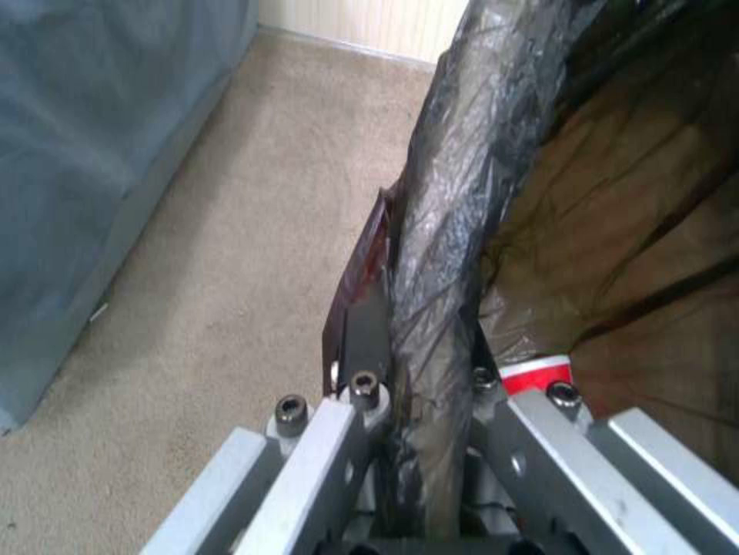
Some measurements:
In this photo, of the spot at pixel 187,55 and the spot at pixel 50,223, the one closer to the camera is the spot at pixel 50,223.
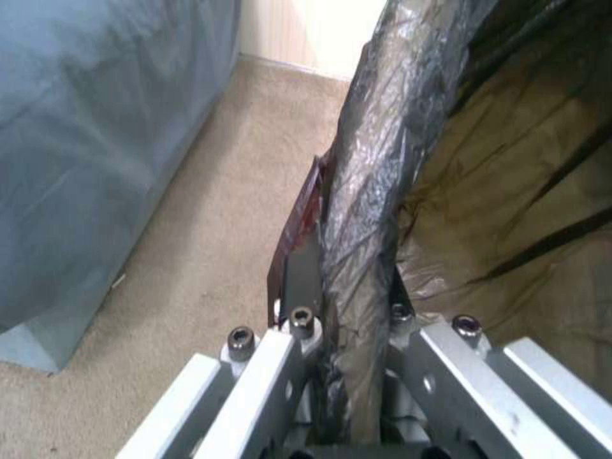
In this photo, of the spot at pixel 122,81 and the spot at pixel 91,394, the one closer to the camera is the spot at pixel 122,81.
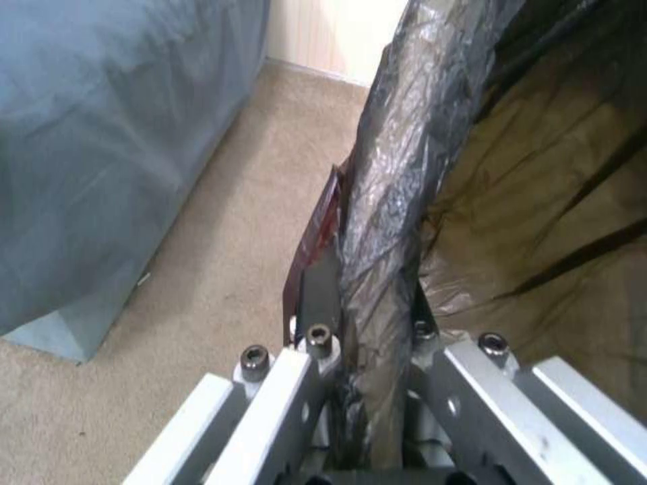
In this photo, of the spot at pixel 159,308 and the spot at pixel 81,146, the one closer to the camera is the spot at pixel 81,146.
